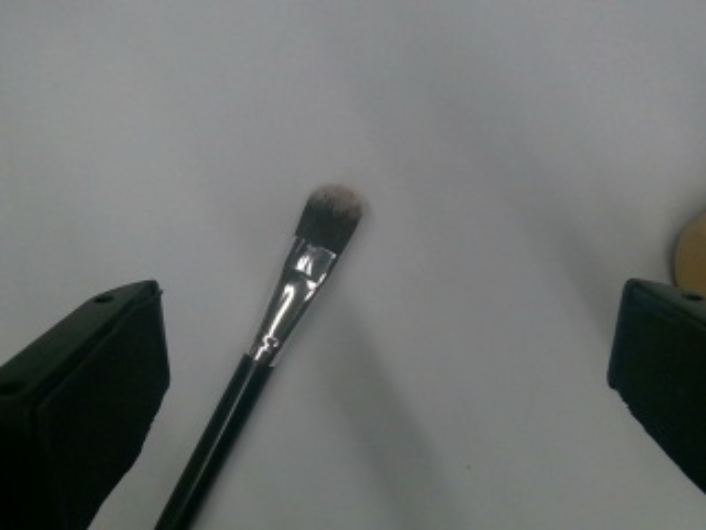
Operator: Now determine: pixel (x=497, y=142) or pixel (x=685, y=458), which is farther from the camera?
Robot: Seen from the camera, of pixel (x=497, y=142) and pixel (x=685, y=458) the further one is pixel (x=497, y=142).
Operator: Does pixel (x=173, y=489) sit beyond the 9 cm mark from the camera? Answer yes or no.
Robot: yes
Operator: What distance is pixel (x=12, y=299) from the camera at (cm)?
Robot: The depth of pixel (x=12, y=299) is 17.3 cm.
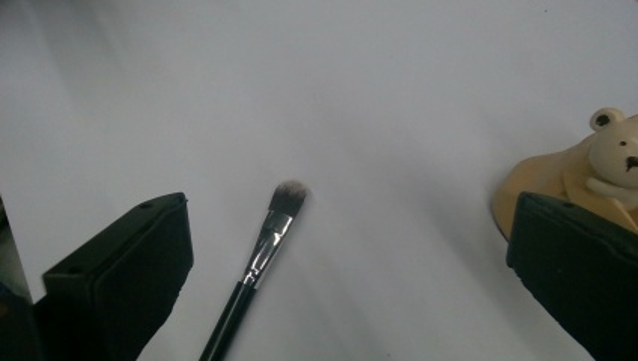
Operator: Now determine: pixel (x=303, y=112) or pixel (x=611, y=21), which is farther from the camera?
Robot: Seen from the camera, of pixel (x=303, y=112) and pixel (x=611, y=21) the further one is pixel (x=611, y=21).
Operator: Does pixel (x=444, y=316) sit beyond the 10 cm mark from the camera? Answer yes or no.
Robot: yes
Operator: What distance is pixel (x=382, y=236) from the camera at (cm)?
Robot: The depth of pixel (x=382, y=236) is 20.5 cm.
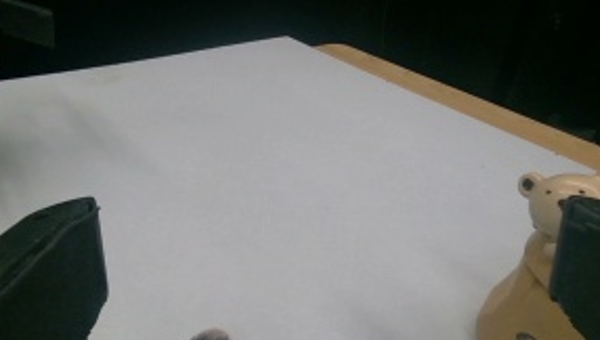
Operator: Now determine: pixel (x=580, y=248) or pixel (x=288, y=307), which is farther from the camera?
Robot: Seen from the camera, of pixel (x=580, y=248) and pixel (x=288, y=307) the further one is pixel (x=288, y=307).
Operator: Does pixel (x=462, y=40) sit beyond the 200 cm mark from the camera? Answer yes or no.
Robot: no
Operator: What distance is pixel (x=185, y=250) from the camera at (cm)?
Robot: The depth of pixel (x=185, y=250) is 27.2 cm.
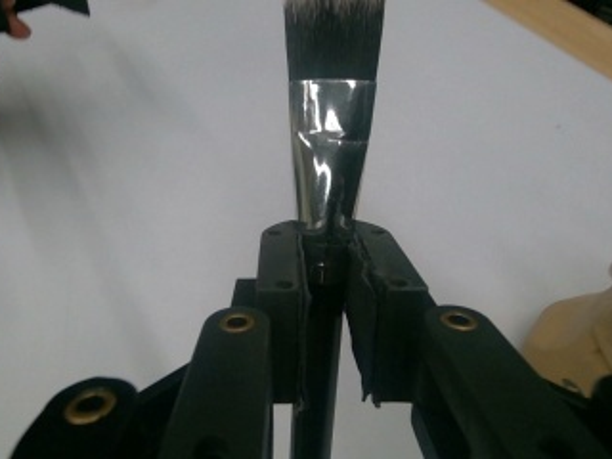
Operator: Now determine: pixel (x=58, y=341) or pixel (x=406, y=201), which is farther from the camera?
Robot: Seen from the camera, of pixel (x=58, y=341) and pixel (x=406, y=201) the further one is pixel (x=406, y=201).
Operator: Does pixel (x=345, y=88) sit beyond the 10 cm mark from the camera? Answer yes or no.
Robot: no
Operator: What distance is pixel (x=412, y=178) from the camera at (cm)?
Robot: The depth of pixel (x=412, y=178) is 29.5 cm.
